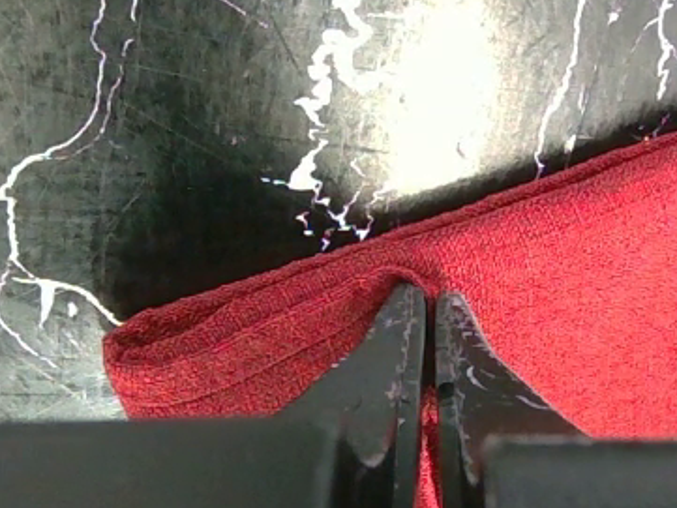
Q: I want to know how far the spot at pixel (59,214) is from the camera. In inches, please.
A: 5.4 inches
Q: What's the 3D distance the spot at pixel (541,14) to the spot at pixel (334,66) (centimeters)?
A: 4.6 centimeters
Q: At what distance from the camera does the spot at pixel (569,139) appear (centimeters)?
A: 16.5 centimeters
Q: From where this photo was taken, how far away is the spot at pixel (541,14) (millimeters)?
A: 147 millimeters
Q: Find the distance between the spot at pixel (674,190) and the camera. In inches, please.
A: 6.6 inches
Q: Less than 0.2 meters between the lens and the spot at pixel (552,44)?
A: yes
